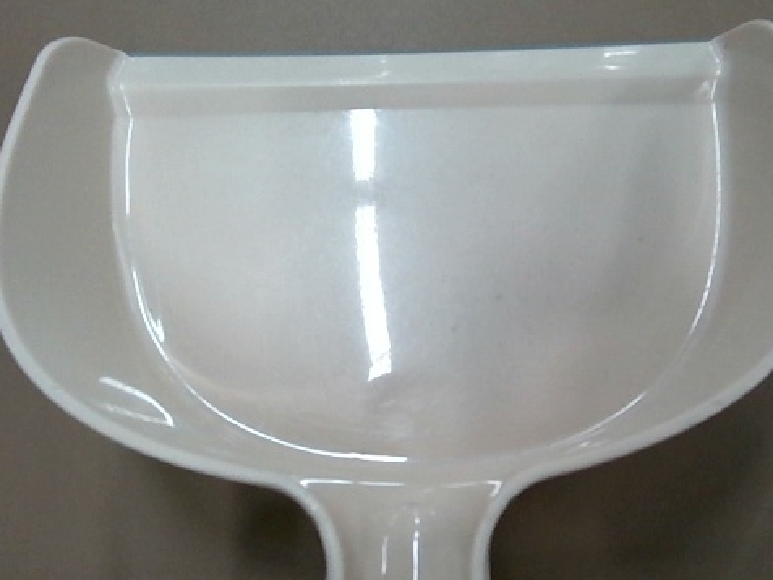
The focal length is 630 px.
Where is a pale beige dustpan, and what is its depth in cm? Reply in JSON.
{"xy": [410, 256], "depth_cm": 19.6}
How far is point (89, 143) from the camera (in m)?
0.196
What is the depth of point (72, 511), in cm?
18.9
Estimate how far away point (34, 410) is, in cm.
19.9
